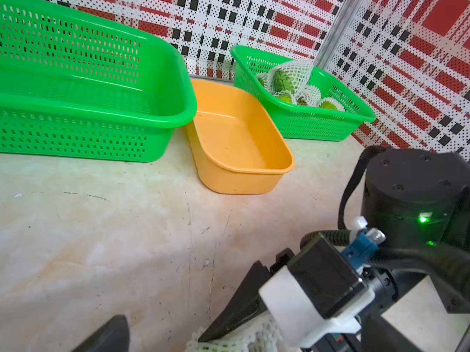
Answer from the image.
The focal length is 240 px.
Fingertips to the orange tub located at (x=244, y=158), what's the distance?
1: 15.0 inches
2: 9.9 inches

1

